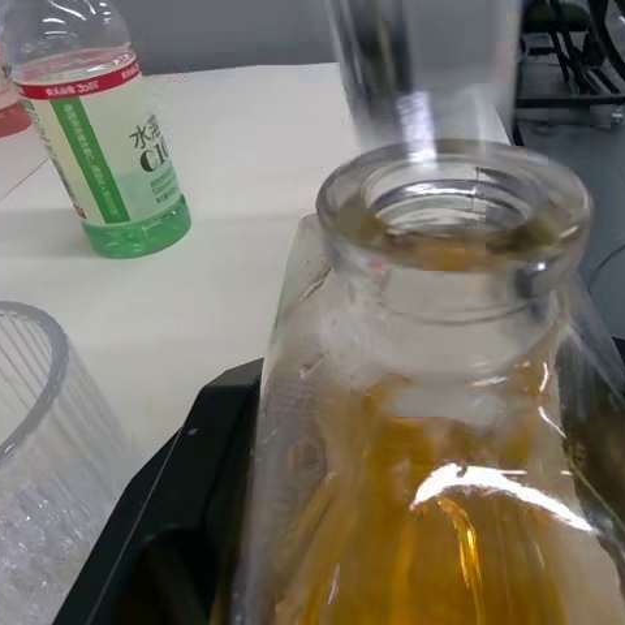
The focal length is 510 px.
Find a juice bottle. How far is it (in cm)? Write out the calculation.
Position in the image: (97, 132)
Edges: (42, 138), (151, 98)
Apparent size = √((151 − 42)² + (138 − 98)²) = 116 px
True size ≈ 6.1 cm
Depth = focal length × true size ÷ apparent size = 510 × 6.1 ÷ 116 = 26.8 cm
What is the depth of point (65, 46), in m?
0.247
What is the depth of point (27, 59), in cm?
24.8
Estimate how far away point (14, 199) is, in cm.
38.1
